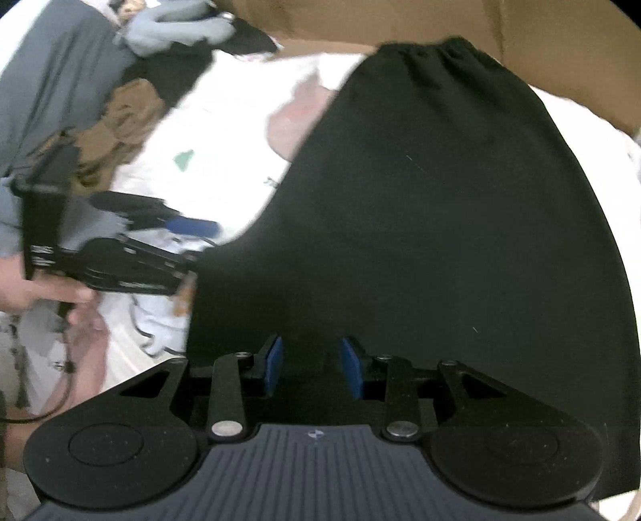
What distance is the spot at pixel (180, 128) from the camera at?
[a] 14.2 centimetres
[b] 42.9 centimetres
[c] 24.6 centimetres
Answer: [b]
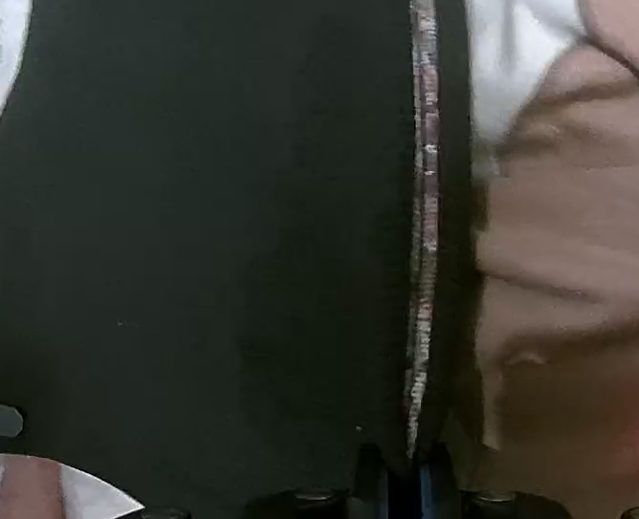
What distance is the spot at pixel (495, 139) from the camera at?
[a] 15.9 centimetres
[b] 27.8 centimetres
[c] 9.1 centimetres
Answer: [a]
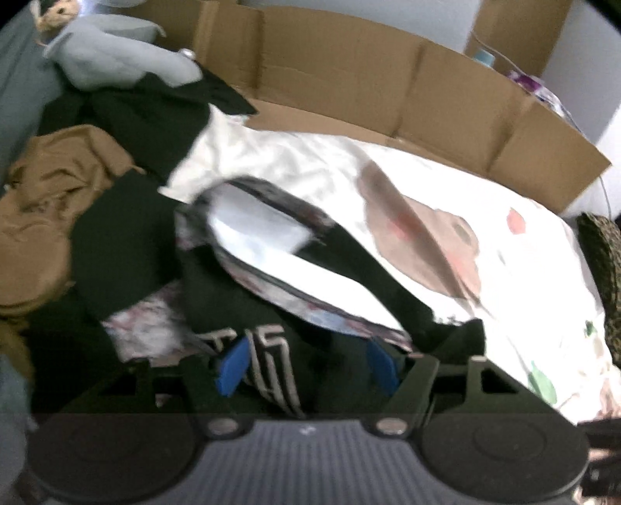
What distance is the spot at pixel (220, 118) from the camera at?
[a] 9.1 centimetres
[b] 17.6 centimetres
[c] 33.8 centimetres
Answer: [c]
